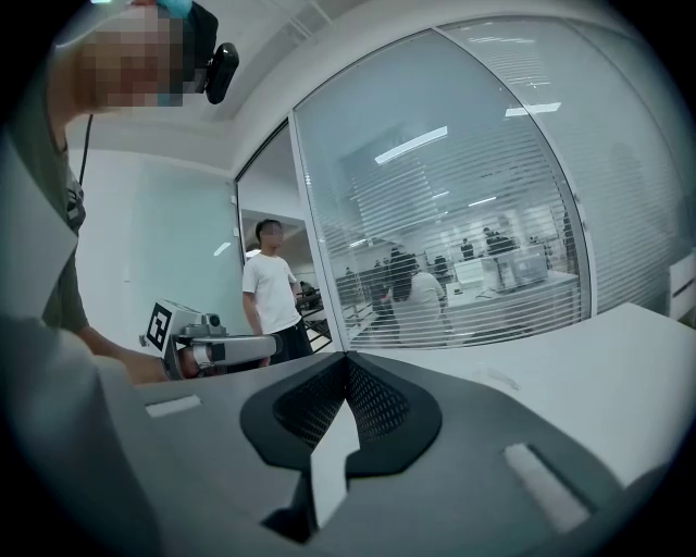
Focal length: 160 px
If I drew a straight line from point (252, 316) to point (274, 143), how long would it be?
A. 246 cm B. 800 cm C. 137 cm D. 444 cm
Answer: C
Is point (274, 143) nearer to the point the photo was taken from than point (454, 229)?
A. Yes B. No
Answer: B
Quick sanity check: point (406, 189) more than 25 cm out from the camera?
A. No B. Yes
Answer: B
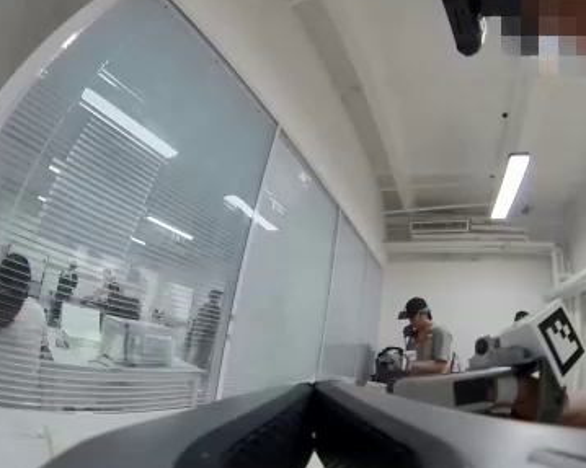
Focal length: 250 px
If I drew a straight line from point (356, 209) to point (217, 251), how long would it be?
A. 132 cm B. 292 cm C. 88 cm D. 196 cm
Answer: D
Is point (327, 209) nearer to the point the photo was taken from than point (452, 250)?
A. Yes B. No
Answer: A
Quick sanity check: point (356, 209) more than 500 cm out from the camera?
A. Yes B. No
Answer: B
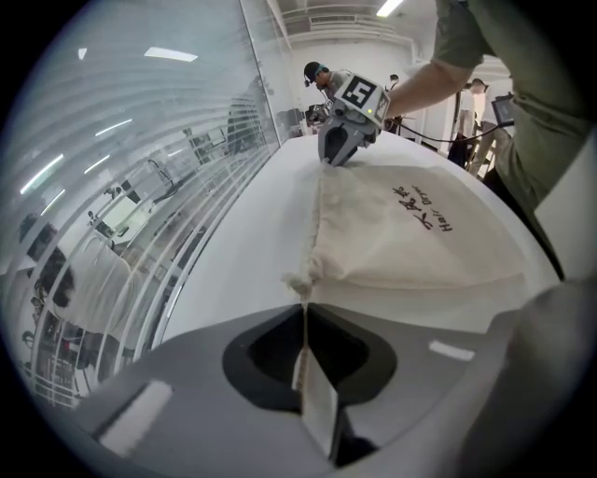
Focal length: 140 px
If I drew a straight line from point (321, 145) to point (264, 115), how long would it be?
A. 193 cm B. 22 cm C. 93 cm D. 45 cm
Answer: D
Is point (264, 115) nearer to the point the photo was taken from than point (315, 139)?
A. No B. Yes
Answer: B
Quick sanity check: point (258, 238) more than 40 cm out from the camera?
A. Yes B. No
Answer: B
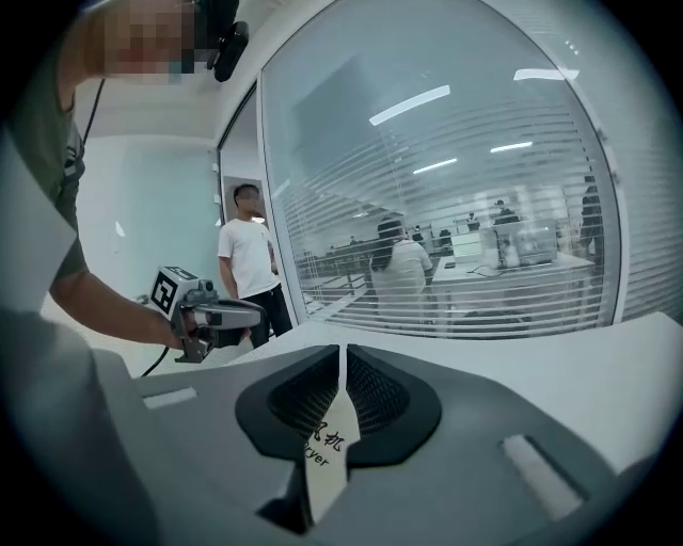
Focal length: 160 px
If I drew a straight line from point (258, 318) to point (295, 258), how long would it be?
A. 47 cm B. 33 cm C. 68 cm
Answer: A
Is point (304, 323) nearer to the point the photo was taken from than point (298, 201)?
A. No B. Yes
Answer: A
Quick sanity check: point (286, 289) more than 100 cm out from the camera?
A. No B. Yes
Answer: A
